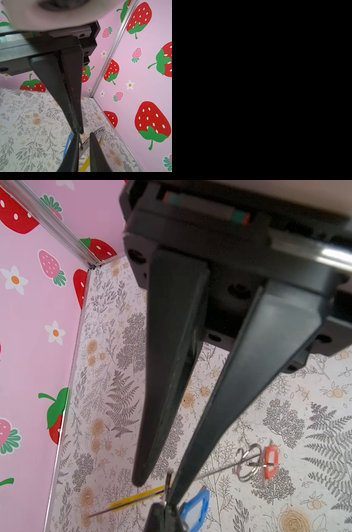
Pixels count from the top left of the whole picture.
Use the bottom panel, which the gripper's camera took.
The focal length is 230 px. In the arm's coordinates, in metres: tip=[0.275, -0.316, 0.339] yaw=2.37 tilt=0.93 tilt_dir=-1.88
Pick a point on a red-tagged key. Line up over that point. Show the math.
Red-tagged key: pixel (270, 459)
Where the gripper would land: (270, 479)
Offset right in the image ≈ 0.005 m
Offset up in the image ≈ 0.030 m
Image right, in the arm's axes = (cos(yaw), sin(yaw)) = (cos(2.37), sin(2.37)) = (-0.717, 0.697)
Image up, in the arm's axes = (-sin(yaw), cos(yaw)) = (-0.697, -0.717)
Move = offset right × image right + offset up × image up = 0.005 × (-0.717, 0.697) + 0.030 × (-0.697, -0.717) = (-0.024, -0.018) m
Target = tip + move = (0.275, -0.316) + (-0.024, -0.018) = (0.251, -0.334) m
Length of the move = √((-0.024)² + (-0.018)²) = 0.030 m
Lined up before moving (within 0.02 m)? 0.030 ≥ 0.02, so no
